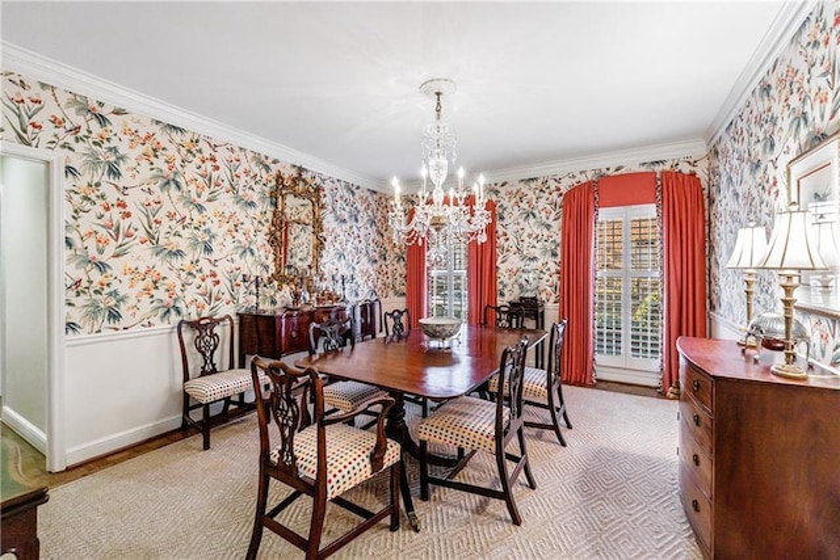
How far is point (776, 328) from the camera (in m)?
1.834
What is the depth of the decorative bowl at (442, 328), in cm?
277.7
